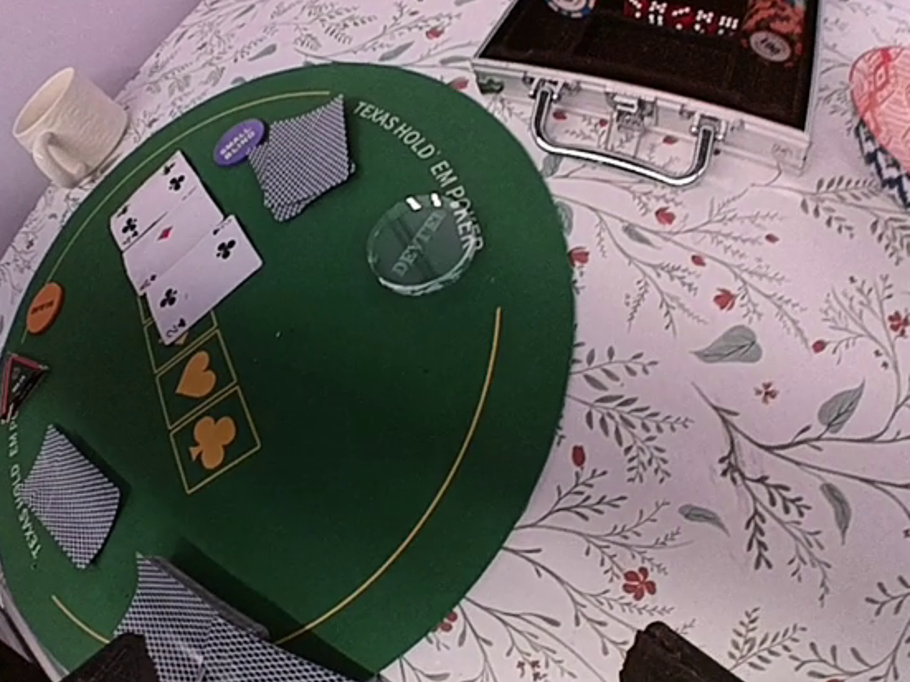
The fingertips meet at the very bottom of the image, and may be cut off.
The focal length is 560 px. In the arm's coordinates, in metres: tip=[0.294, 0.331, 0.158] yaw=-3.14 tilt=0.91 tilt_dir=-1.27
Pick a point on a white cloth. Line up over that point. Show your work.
White cloth: pixel (714, 402)
Where the gripper would land: (517, 630)
Gap right in the picture ≈ 0.099 m
Gap up in the picture ≈ 0.087 m
Picture right, in the arm's axes = (cos(yaw), sin(yaw)) = (cos(-3.14), sin(-3.14)) = (-1.000, -0.002)
Picture up, in the arm's axes = (-sin(yaw), cos(yaw)) = (0.002, -1.000)
Move = gap right * picture right + gap up * picture up = 0.099 * (-1.000, -0.002) + 0.087 * (0.002, -1.000) = (-0.099, -0.087) m
New position = tip + move = (0.294, 0.331) + (-0.099, -0.087) = (0.195, 0.244) m
Length of the move = sqrt((-0.099)^2 + (-0.087)^2) = 0.132 m
Lined up before moving (within 0.02 m)? 0.132 >= 0.02, so no
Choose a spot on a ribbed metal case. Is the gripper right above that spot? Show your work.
Ribbed metal case: pixel (663, 86)
Where the gripper would land: (517, 630)
Gap right in the picture ≈ 0.120 m
Gap up in the picture ≈ 0.250 m
Picture right, in the arm's axes = (cos(yaw), sin(yaw)) = (cos(-3.14), sin(-3.14)) = (-1.000, -0.002)
Picture up, in the arm's axes = (-sin(yaw), cos(yaw)) = (0.002, -1.000)
Move = gap right * picture right + gap up * picture up = 0.120 * (-1.000, -0.002) + 0.250 * (0.002, -1.000) = (-0.119, -0.250) m
New position = tip + move = (0.294, 0.331) + (-0.119, -0.250) = (0.175, 0.081) m
Length of the move = sqrt((-0.119)^2 + (-0.250)^2) = 0.277 m
Lined up (within 0.02 m)? 0.277 >= 0.02, so no
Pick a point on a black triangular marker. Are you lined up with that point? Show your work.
Black triangular marker: pixel (18, 385)
Where the gripper would land: (517, 630)
Gap right in the picture ≈ -0.378 m
Gap up in the picture ≈ 0.174 m
Picture right, in the arm's axes = (cos(yaw), sin(yaw)) = (cos(-3.14), sin(-3.14)) = (-1.000, -0.002)
Picture up, in the arm's axes = (-sin(yaw), cos(yaw)) = (0.002, -1.000)
Move = gap right * picture right + gap up * picture up = -0.378 * (-1.000, -0.002) + 0.174 * (0.002, -1.000) = (0.378, -0.173) m
New position = tip + move = (0.294, 0.331) + (0.378, -0.173) = (0.672, 0.158) m
Length of the move = sqrt(0.378^2 + (-0.173)^2) = 0.416 m
Lined up (within 0.02 m)? 0.416 >= 0.02, so no
